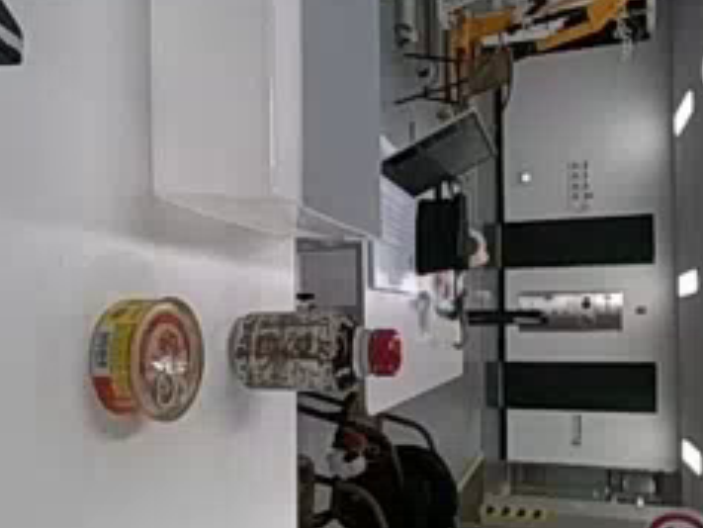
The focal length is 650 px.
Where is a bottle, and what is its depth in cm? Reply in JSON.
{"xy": [304, 351], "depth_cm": 50.9}
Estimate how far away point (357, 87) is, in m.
0.681
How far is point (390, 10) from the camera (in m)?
3.989
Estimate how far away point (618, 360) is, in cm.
772.9
